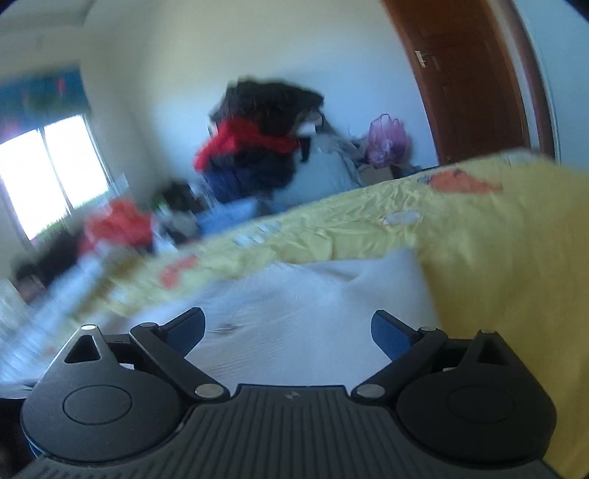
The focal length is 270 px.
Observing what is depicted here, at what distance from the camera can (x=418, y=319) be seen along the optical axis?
18.7 cm

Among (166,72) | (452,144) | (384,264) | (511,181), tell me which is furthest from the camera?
(166,72)

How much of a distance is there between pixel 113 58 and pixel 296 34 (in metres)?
2.097

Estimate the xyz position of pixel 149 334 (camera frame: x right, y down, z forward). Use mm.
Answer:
(-48, 30, 82)

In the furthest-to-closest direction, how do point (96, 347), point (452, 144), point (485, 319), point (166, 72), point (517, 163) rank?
point (166, 72) → point (452, 144) → point (517, 163) → point (485, 319) → point (96, 347)

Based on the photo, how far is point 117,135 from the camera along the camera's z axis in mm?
2207

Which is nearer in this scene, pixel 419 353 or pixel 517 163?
pixel 419 353

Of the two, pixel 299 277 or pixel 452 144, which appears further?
pixel 452 144

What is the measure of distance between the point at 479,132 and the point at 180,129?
2.607 m

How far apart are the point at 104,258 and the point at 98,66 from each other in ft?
9.245

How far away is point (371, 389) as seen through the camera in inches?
2.27

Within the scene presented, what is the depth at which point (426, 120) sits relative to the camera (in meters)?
1.730

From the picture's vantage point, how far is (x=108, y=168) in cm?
211.2

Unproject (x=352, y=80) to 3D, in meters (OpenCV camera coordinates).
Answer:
(0.455, -1.253, 1.747)

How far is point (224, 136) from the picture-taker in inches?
59.00

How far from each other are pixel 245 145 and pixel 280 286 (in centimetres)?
134.2

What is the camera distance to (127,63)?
6.673 ft

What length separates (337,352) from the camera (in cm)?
19.9

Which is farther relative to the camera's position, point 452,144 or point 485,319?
point 452,144

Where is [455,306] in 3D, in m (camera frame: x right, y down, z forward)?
(0.141, 0.050, 0.203)

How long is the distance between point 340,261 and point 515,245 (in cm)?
21.2

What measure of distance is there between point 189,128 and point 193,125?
0.186ft

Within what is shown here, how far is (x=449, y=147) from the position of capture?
1.735 meters
